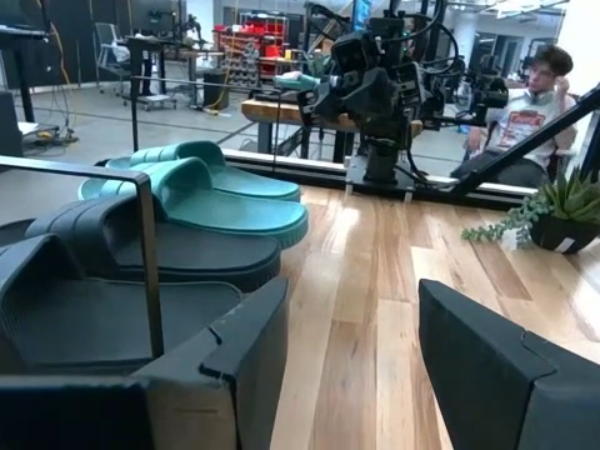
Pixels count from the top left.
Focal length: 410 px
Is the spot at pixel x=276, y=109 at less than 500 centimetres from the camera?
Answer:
yes
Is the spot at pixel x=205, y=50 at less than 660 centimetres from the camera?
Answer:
yes
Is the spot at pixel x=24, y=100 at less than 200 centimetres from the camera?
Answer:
no
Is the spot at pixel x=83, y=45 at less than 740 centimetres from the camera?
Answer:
yes
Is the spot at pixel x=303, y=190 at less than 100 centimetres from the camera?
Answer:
yes
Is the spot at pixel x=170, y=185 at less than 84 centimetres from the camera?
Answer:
yes
